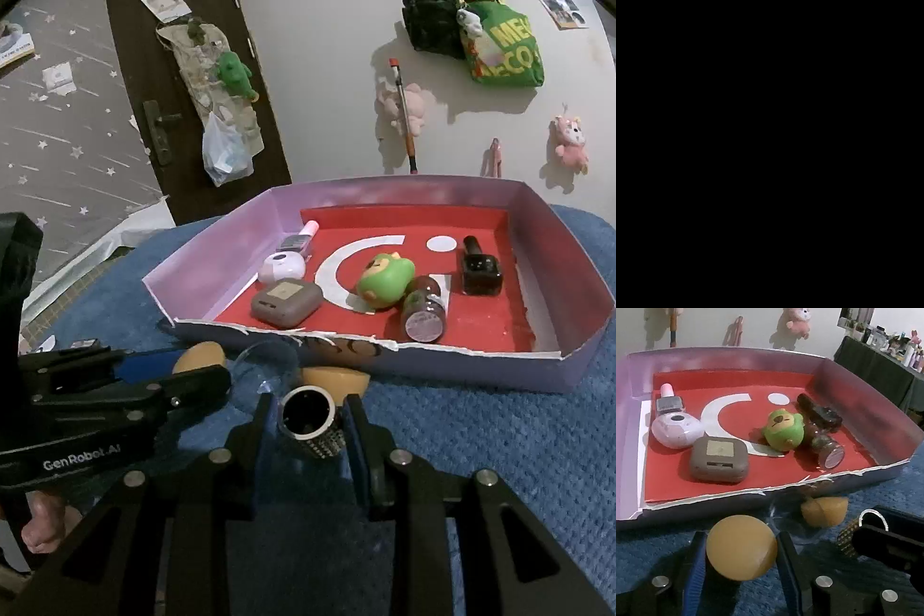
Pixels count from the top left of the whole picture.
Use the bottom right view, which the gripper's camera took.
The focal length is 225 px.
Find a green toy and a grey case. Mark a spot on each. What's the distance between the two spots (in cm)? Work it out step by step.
Green toy: at (783, 430), depth: about 20.6 cm
Grey case: at (719, 460), depth: about 17.5 cm
Offset in the image plane: about 6.5 cm
Depth offset = 20.6 - 17.5 = 3.1 cm
Distance = sqrt(offset in the image plane^2 + depth offset^2) = sqrt(6.5^2 + 3.1^2) = 7.2 cm
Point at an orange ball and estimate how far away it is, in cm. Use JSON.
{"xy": [741, 552], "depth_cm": 10.9}
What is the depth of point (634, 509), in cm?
15.8
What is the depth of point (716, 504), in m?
0.14
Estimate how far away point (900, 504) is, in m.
0.20
